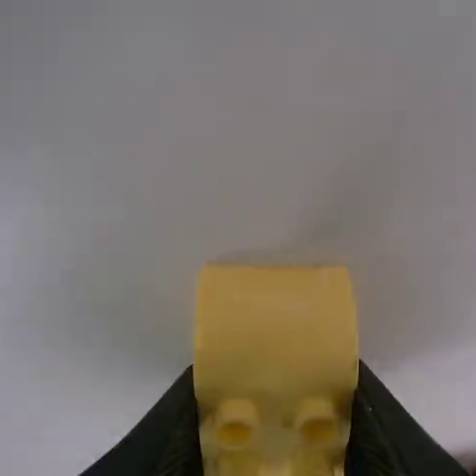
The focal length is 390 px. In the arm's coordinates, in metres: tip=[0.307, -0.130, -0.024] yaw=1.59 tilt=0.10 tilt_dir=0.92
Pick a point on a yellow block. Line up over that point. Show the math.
Yellow block: pixel (276, 332)
Spot straight below the gripper: (276, 382)
Offset right in the image ≈ -0.002 m
Offset up in the image ≈ 0.025 m
Image right, in the arm's axes = (cos(yaw), sin(yaw)) = (cos(1.59), sin(1.59)) = (-0.019, 1.000)
Image up, in the arm's axes = (-sin(yaw), cos(yaw)) = (-1.000, -0.019)
Move = offset right × image right + offset up × image up = -0.002 × (-0.019, 1.000) + 0.025 × (-1.000, -0.019) = (-0.025, -0.002) m
New position = tip + move = (0.307, -0.130) + (-0.025, -0.002) = (0.282, -0.132) m
Length of the move = √((-0.025)² + (-0.002)²) = 0.025 m
Lined up to begin with (within 0.02 m)? 0.025 ≥ 0.02, so no
